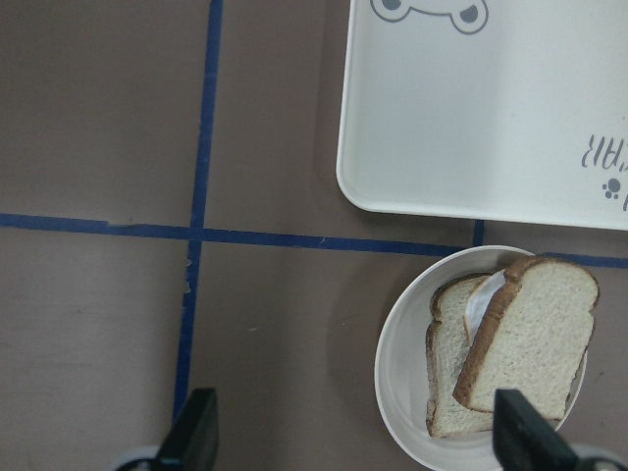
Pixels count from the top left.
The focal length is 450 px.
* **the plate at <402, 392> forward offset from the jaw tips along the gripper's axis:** 9 inches
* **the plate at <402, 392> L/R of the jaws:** right
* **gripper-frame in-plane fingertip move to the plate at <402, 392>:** 2 inches right; 4 inches down
